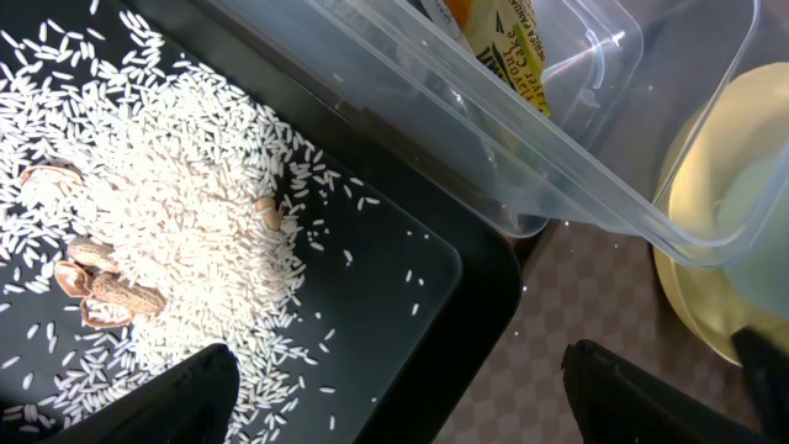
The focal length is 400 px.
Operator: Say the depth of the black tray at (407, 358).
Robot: 8.0 inches or so.
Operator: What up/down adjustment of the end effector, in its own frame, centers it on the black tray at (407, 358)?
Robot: Shift 3.1 inches down.
